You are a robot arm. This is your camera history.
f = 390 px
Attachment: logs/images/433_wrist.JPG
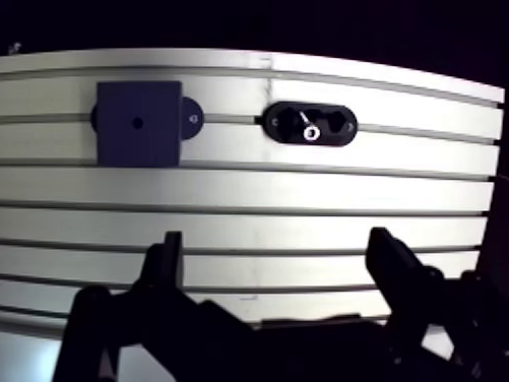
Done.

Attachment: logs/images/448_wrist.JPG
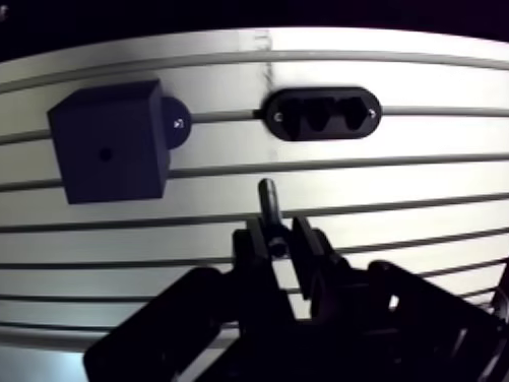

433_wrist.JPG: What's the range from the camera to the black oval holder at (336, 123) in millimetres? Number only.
392
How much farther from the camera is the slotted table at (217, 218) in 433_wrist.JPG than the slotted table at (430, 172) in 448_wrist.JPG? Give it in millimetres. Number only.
61
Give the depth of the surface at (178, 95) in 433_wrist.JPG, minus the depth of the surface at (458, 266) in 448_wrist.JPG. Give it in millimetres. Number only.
-112
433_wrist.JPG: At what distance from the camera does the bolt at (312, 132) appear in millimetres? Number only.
374
